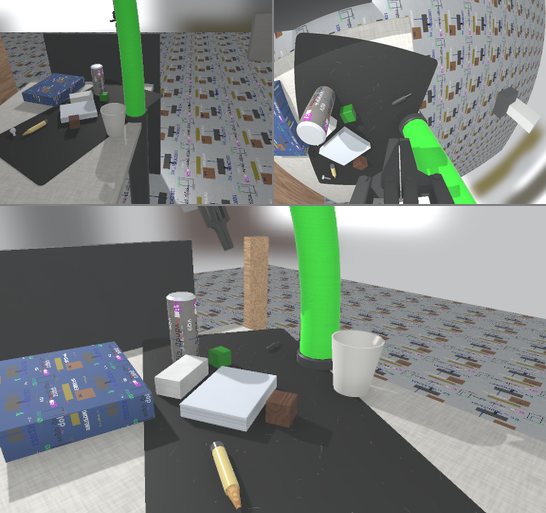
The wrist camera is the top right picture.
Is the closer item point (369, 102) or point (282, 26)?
point (369, 102)

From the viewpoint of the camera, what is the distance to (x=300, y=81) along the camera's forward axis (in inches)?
8.61

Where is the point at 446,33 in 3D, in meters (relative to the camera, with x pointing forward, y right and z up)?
(1.085, 0.352, 0.649)

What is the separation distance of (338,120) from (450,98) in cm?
142.3

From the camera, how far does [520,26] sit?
135.3cm

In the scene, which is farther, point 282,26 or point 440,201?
point 282,26

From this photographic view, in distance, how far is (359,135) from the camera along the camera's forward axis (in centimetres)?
35.7

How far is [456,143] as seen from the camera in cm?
225.8

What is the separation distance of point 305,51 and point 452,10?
49.59 inches

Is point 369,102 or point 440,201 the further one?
point 369,102

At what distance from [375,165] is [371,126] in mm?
224

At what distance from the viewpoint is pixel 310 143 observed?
162mm

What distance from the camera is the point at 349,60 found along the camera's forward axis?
24.3cm

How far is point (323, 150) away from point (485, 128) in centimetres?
286.3

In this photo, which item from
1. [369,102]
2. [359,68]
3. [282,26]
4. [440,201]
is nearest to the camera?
[440,201]

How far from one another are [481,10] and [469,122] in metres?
1.658

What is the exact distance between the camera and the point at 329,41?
0.207 meters

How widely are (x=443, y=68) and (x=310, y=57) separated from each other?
124.5 cm

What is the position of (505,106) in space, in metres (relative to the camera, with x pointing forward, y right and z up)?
(1.874, 1.709, -0.070)

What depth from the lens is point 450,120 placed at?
5.855 feet

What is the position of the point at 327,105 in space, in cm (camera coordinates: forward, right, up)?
(20.8, -15.4, -0.6)

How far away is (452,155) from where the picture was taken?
2508 mm

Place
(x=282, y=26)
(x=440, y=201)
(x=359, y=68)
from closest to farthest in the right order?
1. (x=440, y=201)
2. (x=359, y=68)
3. (x=282, y=26)
